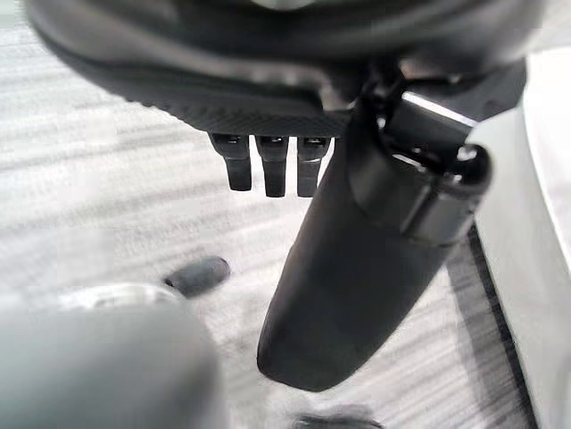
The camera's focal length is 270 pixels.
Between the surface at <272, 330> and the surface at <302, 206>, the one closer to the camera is the surface at <272, 330>.
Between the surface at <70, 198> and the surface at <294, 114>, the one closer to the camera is the surface at <294, 114>.
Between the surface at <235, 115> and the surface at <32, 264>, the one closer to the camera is the surface at <235, 115>.
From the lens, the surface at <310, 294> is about 0.07 m away.
